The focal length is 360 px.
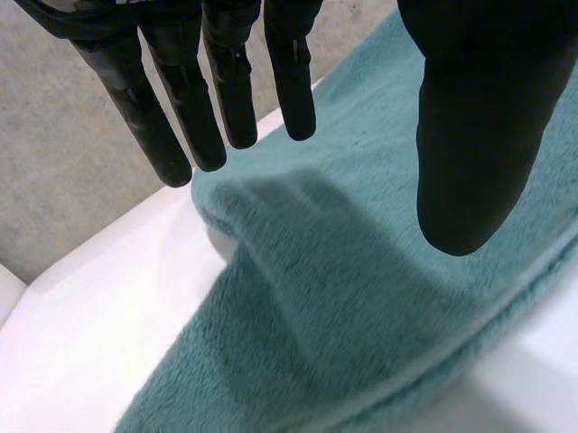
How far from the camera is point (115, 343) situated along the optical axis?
0.263 meters

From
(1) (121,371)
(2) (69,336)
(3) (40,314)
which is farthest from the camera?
(3) (40,314)

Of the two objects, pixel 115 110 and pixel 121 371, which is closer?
pixel 121 371

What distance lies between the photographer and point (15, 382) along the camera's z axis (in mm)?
297

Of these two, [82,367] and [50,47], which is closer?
[82,367]

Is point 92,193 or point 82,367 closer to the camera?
point 82,367

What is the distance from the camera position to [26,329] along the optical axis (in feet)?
1.297

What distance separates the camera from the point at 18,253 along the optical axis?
585 mm

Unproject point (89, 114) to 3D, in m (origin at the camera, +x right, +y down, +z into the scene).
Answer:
(-0.324, -0.171, 0.570)

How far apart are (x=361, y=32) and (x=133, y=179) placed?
1.730ft

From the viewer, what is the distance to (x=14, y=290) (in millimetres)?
547

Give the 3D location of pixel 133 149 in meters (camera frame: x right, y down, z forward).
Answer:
(-0.270, -0.121, 0.609)

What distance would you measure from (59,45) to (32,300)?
1.245 ft

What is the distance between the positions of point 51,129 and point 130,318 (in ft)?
1.424

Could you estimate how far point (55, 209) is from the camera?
0.588m

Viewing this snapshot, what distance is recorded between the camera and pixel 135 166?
2.025 ft

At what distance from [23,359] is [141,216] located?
0.256m

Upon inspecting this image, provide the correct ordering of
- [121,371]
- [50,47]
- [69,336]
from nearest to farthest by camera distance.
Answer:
[121,371] < [69,336] < [50,47]

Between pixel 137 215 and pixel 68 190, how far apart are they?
0.134 meters

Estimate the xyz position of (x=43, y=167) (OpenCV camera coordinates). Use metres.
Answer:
(-0.396, -0.084, 0.566)

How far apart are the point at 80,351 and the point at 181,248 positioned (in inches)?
4.63

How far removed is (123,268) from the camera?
38.2 centimetres

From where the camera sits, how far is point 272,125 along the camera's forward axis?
0.589 metres
